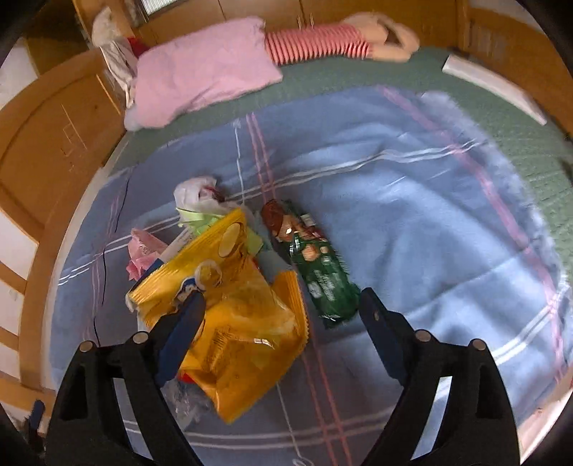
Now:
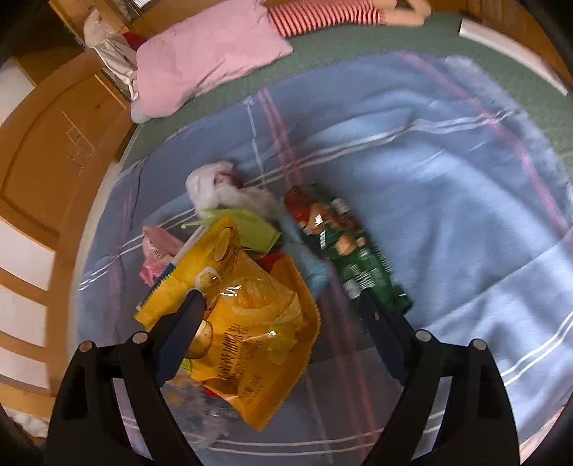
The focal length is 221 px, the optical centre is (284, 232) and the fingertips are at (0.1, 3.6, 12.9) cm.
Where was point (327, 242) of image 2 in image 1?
[295, 249]
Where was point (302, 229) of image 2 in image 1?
[274, 237]
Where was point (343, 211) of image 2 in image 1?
[311, 224]
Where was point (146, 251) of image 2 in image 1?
[133, 250]
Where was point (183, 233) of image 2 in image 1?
[167, 237]
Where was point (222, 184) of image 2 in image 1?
[206, 197]
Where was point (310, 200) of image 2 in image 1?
[283, 212]
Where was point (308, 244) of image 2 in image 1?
[278, 250]
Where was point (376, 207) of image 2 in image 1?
[340, 223]
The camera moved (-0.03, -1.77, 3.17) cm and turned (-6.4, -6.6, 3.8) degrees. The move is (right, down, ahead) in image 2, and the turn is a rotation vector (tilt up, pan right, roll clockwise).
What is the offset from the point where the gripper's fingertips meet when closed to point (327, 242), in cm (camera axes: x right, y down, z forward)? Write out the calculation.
Same point in image 1: (295, 249)
Lens distortion: small
With the camera's turn undone = (295, 249) rotated by (6.4, 6.6, -3.8) degrees = (321, 223)
Shift in y = 223 - 242 = -19 px
Pixels from centre = 223 - 232 = -9 px
Depth = (focal length * move down - pixels from centre * move ahead) / shift = (221 * (-1.77) - (-9) * 3.17) / (-19) = (-391.17 - (-28.53)) / (-19) = -362.64 / (-19) = 19.1 cm
Right of the camera = (x - centre x) * depth / focal length = (327 - 284) * 19.1 / 221 = 3.7 cm
Down from the camera = (y - centre y) * depth / focal length = (242 - 232) * 19.1 / 221 = 0.9 cm
Offset = (right, down, depth) - fingertips = (3.7, 0.9, 19.1) - (0.1, 3.6, 12.9) = (3.6, -2.7, 6.2) cm
Is that point where the fingertips would close? no
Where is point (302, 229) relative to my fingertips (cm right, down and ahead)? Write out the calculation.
Same point in image 1: (274, 237)
Lens distortion: small
With the camera's turn undone = (274, 237) rotated by (6.4, 6.6, -3.8) degrees = (299, 212)
Shift in y = 212 - 229 = -17 px
Pixels from centre = 212 - 232 = -20 px
Depth = (focal length * move down - pixels from centre * move ahead) / shift = (221 * (-1.77) - (-20) * 3.17) / (-17) = (-391.17 - (-63.4)) / (-17) = -327.77 / (-17) = 19.3 cm
Right of the camera = (x - centre x) * depth / focal length = (302 - 284) * 19.3 / 221 = 1.6 cm
Down from the camera = (y - centre y) * depth / focal length = (229 - 232) * 19.3 / 221 = -0.3 cm
Offset = (right, down, depth) - fingertips = (1.6, -0.3, 19.3) - (0.1, 3.6, 12.9) = (1.5, -3.9, 6.4) cm
Is that point where the fingertips would close? no
